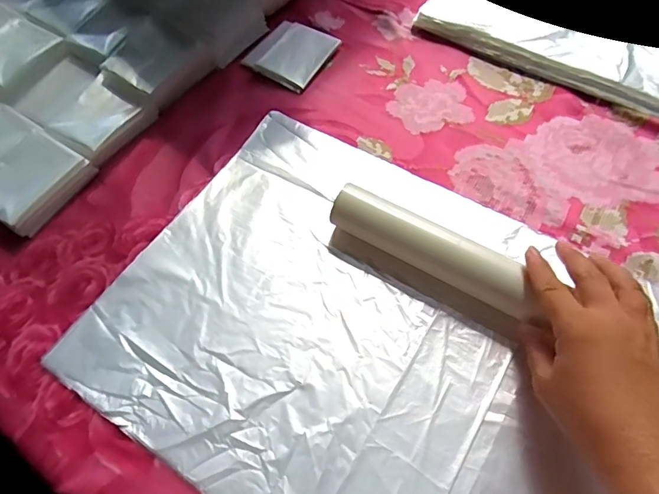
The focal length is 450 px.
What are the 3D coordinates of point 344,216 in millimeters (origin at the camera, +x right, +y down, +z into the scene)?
(12, -25, 371)

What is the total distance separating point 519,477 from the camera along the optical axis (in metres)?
0.301

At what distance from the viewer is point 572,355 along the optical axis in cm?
26.8

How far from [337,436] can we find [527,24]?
46.3cm

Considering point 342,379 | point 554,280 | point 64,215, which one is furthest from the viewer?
point 64,215

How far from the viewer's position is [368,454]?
30.8cm

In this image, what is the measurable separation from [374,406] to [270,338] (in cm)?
9.3

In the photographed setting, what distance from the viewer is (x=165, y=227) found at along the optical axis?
0.404 meters

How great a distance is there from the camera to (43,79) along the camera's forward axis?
45.5cm

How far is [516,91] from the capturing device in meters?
0.472

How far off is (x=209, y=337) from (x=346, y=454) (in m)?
0.135

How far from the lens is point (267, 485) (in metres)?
0.300

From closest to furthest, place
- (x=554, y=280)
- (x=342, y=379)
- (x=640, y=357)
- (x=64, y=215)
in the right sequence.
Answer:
(x=640, y=357) → (x=554, y=280) → (x=342, y=379) → (x=64, y=215)

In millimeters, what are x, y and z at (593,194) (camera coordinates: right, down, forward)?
(236, -47, 406)

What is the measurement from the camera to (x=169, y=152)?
0.445 meters

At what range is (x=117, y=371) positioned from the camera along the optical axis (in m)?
0.341

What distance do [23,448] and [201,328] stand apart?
5.78 inches

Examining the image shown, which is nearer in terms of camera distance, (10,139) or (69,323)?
(69,323)

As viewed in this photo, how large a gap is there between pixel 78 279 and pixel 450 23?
45.9 cm

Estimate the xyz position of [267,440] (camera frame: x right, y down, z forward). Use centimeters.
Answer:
(-4.3, 13.4, 31.5)

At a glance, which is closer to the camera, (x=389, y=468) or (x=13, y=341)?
(x=389, y=468)

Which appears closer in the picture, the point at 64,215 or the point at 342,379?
the point at 342,379

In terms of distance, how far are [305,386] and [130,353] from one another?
0.137 meters
